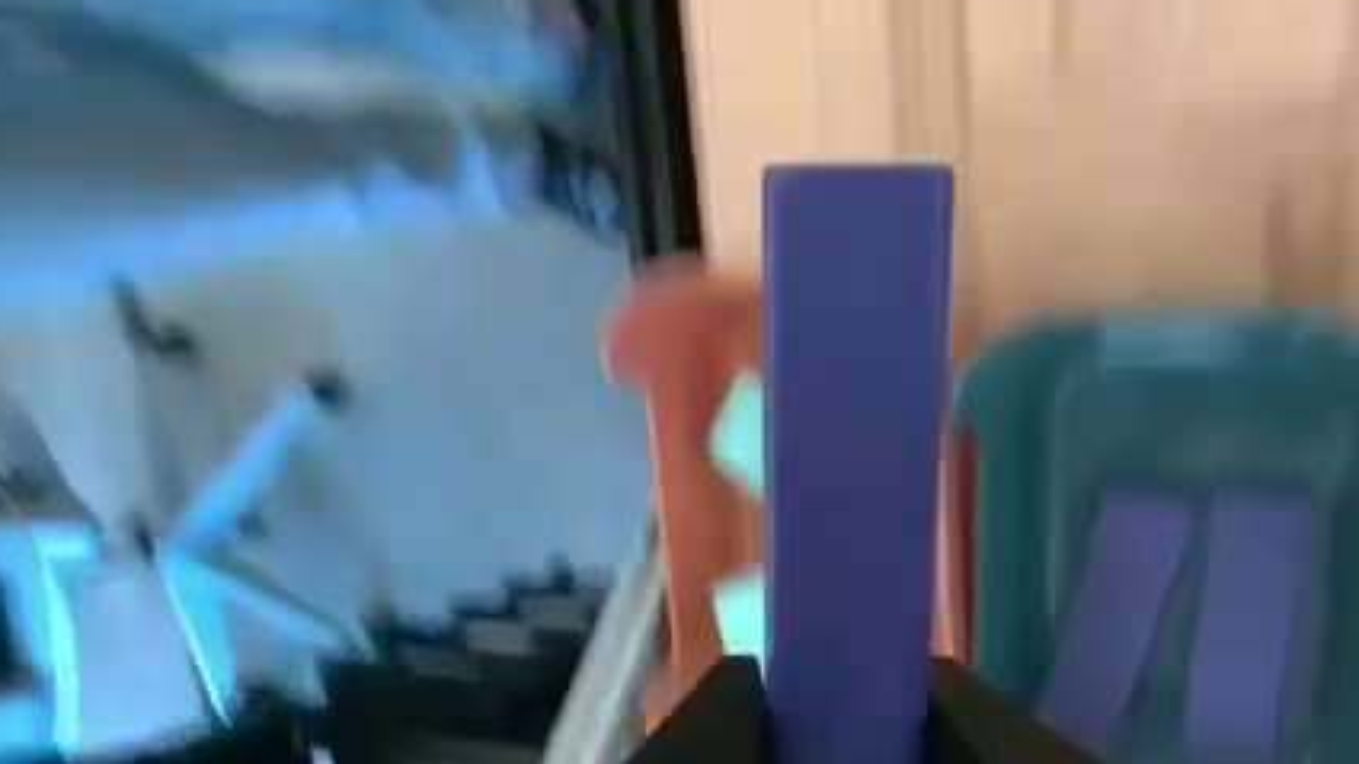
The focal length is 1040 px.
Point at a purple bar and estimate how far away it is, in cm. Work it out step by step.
Pixel: (858, 222)
Endpoints: (769, 572), (932, 572)
Size in the image = 932 - 769 = 163 px
True size ≈ 1.3 cm
Depth = focal length · true size / size in the image = 1040 · 1.3 / 163 = 8.3 cm
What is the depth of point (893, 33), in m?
0.302
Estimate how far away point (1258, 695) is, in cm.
28.2
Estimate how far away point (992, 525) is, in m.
0.295
